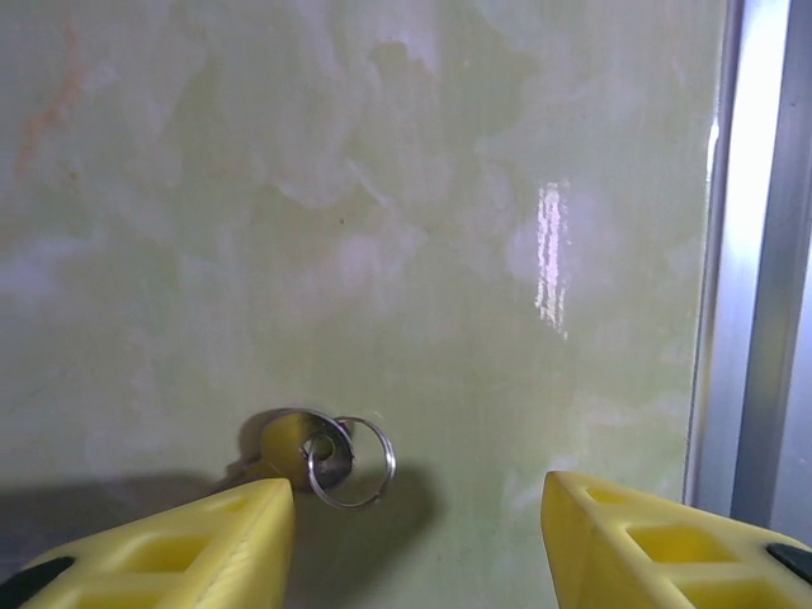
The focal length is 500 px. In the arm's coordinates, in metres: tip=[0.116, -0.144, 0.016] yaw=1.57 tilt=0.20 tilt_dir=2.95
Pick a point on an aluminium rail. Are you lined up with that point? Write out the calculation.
Aluminium rail: at (761, 255)
Where the gripper would land: (416, 470)
Error right in the image: about 0.070 m
Error up in the image: about 0.042 m
Image right, in the arm's axes = (cos(yaw), sin(yaw)) = (cos(1.57), sin(1.57)) = (0.001, 1.000)
Image up, in the arm's axes = (-sin(yaw), cos(yaw)) = (-1.000, 0.001)
Move = error right * image right + error up * image up = 0.070 * (0.001, 1.000) + 0.042 * (-1.000, 0.001) = (-0.042, 0.070) m
Goal = tip + move = (0.116, -0.144) + (-0.042, 0.070) = (0.074, -0.074) m
Distance to move = sqrt((-0.042)^2 + 0.070^2) = 0.082 m
Lined up (within 0.02 m)? 0.082 >= 0.02, so no
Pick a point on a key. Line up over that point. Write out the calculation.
Key: at (291, 445)
Where the gripper would land: (416, 470)
Error right in the image: about -0.025 m
Error up in the image: about 0.007 m
Image right, in the arm's axes = (cos(yaw), sin(yaw)) = (cos(1.57), sin(1.57)) = (0.001, 1.000)
Image up, in the arm's axes = (-sin(yaw), cos(yaw)) = (-1.000, 0.001)
Move = error right * image right + error up * image up = -0.025 * (0.001, 1.000) + 0.007 * (-1.000, 0.001) = (-0.007, -0.025) m
Goal = tip + move = (0.116, -0.144) + (-0.007, -0.025) = (0.109, -0.169) m
Distance to move = sqrt((-0.007)^2 + (-0.025)^2) = 0.026 m
Lined up already (within 0.02 m)? 0.026 >= 0.02, so no
